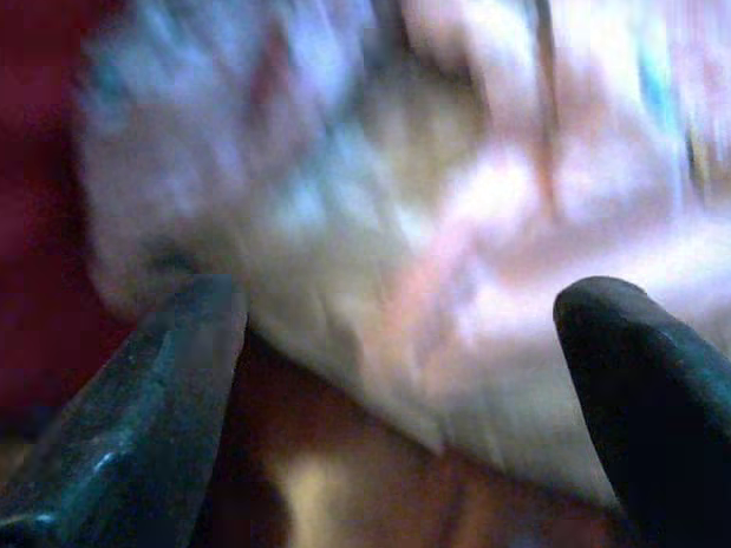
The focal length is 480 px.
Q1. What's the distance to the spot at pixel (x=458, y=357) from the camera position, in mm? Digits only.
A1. 294

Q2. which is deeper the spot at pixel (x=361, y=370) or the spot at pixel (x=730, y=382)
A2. spot at pixel (x=361, y=370)

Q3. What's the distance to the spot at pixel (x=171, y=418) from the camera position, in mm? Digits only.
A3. 66

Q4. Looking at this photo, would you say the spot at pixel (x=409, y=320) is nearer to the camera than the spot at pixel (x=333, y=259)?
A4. yes

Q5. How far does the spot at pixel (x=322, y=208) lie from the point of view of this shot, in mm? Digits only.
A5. 373

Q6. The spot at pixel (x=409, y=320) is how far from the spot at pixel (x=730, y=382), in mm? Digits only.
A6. 242

